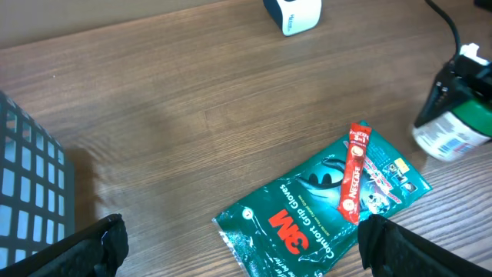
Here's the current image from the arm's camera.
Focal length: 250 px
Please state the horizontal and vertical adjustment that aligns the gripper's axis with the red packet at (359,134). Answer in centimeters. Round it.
Right: 18 centimeters, then down: 9 centimeters.

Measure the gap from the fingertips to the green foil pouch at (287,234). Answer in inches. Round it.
~10 inches.

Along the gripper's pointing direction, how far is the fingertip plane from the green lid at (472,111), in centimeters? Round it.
~21 centimeters.

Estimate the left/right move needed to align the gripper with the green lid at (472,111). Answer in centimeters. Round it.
Right: 27 centimeters.

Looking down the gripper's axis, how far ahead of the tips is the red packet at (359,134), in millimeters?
~280 millimeters.

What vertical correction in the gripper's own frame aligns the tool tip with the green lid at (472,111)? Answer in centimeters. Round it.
Down: 3 centimeters.

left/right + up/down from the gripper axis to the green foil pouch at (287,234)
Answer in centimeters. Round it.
Right: 6 centimeters, then down: 18 centimeters.

